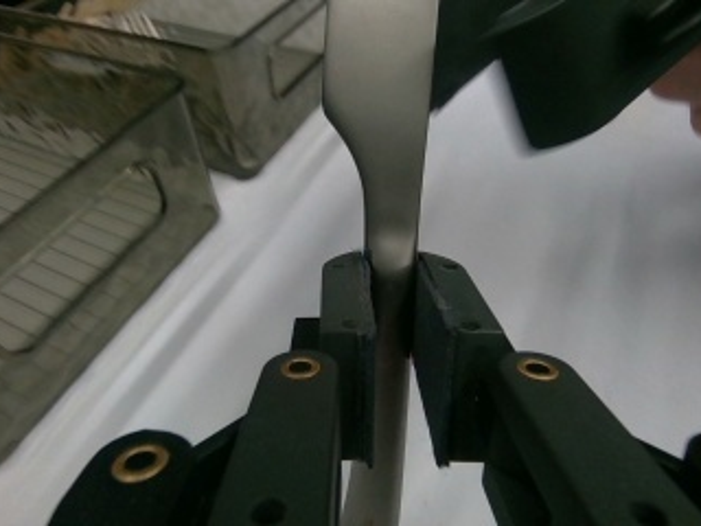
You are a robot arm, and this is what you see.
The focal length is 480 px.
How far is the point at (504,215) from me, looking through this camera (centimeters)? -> 25.1 cm
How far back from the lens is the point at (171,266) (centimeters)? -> 22.4 cm
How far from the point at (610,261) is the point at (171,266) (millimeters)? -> 210 mm
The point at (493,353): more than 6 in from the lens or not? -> No
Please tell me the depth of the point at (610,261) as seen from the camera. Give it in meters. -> 0.229 m
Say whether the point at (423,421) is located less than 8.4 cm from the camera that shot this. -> No
